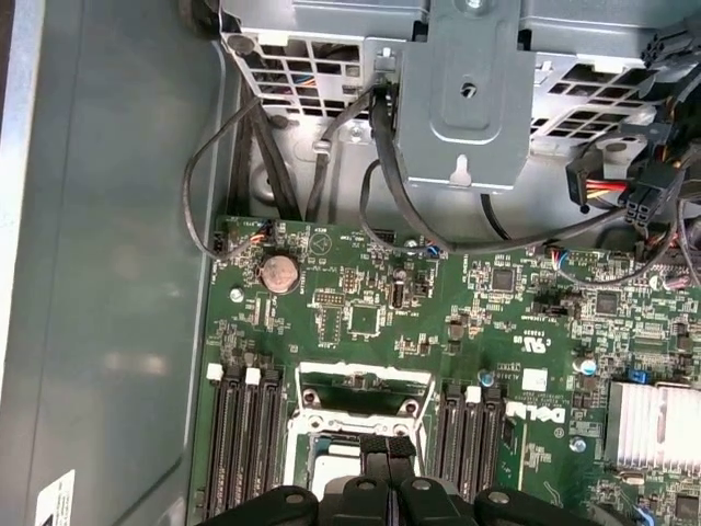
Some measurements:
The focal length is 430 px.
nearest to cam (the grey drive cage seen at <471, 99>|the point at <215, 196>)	grey drive cage seen at <471, 99>
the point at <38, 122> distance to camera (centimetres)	11
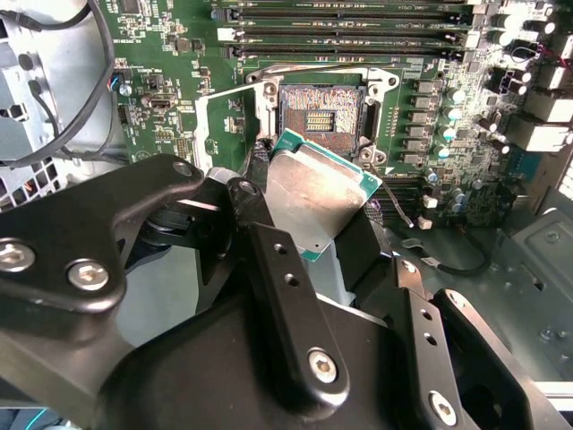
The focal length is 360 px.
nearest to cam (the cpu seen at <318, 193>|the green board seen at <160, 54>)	cpu
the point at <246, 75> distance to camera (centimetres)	24
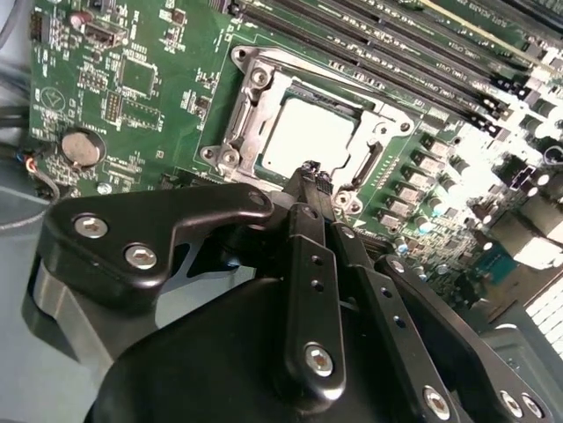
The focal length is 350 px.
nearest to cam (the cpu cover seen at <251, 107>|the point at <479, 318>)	cpu cover seen at <251, 107>
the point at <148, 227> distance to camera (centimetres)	8
